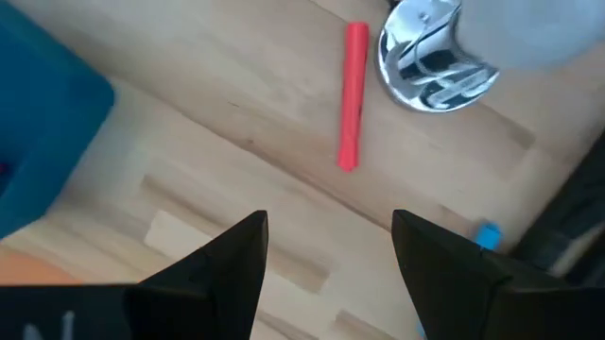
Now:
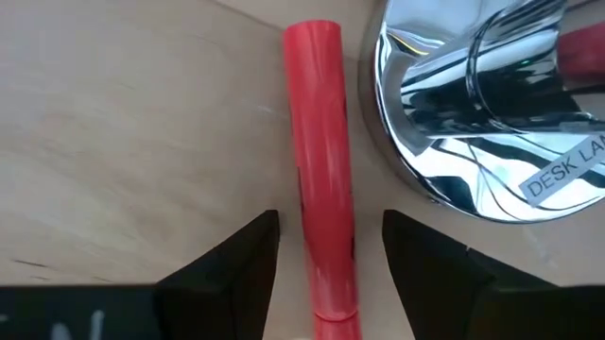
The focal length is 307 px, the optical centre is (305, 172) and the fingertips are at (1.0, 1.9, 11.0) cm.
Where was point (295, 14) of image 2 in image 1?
[351, 13]
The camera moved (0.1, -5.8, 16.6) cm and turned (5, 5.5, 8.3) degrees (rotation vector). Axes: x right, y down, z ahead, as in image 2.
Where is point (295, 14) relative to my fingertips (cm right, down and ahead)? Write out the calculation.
Match in image 1: (351, 13)
Lens distortion: small, but the parallax is too slight for a reliable depth
Depth ≈ 10.5 cm
Right of the camera = (x - centre x) · depth / focal length = (295 - 305) · 10.5 / 307 = -0.3 cm
Down from the camera = (y - centre y) · depth / focal length = (14 - 172) · 10.5 / 307 = -5.4 cm
From the fingertips = (right, down, depth) - fingertips = (-0.3, -5.4, 10.5) - (1.0, 1.9, 11.0) = (-1.3, -7.3, -0.5) cm
If I closed now, would that point be between the fingertips? no
